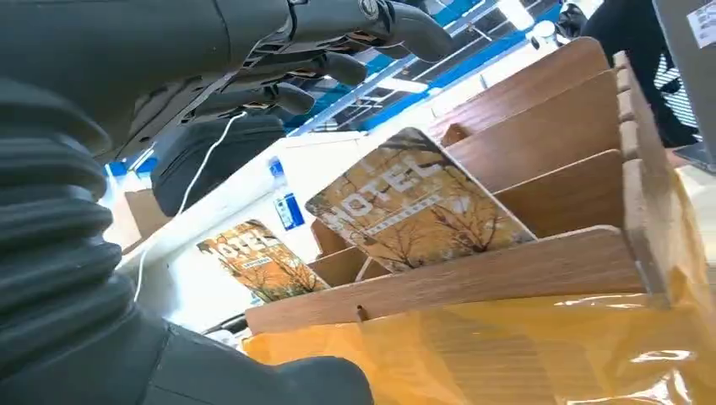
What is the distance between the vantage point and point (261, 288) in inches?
6.86

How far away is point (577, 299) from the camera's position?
86mm

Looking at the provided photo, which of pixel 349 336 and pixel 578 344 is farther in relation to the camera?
pixel 349 336

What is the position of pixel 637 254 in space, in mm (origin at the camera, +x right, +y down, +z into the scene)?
(57, 10, 76)

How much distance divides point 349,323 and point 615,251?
9.3 centimetres

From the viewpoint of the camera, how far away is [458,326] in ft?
0.354

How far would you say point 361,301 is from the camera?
0.432 ft

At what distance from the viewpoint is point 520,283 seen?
0.094 meters

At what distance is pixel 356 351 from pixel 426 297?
4.4 centimetres

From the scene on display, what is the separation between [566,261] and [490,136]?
106mm

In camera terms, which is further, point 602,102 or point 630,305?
point 602,102

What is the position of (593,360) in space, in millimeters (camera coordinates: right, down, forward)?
(54, 37, 87)

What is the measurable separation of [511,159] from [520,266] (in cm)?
9.8

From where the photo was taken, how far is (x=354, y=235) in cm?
11.6

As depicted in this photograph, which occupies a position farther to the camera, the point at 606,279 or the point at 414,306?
the point at 414,306

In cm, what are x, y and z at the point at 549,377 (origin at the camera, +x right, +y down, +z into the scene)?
(4.8, 4.4, 9.4)

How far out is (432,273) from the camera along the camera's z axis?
10.9 centimetres

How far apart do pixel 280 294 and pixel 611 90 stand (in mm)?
167

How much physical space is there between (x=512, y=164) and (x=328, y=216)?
0.107m

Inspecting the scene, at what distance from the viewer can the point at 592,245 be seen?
8.1 centimetres

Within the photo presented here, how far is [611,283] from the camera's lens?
8.1 centimetres
